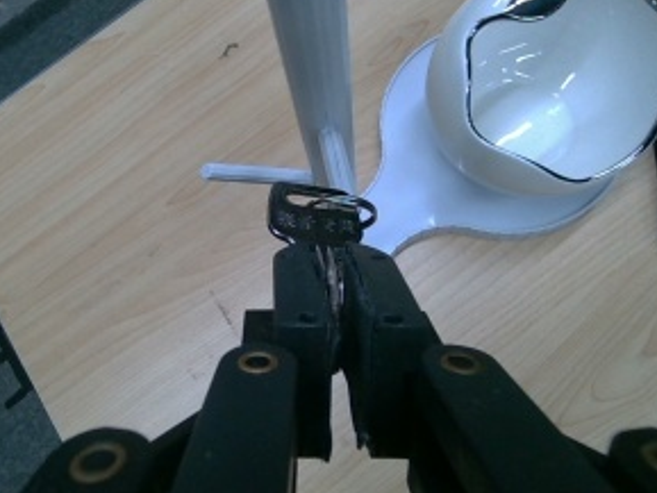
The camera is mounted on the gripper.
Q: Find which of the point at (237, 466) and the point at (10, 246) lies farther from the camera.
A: the point at (10, 246)
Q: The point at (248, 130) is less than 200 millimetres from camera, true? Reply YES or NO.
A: NO
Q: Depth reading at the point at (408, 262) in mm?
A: 350 millimetres
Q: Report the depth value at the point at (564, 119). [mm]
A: 354 millimetres
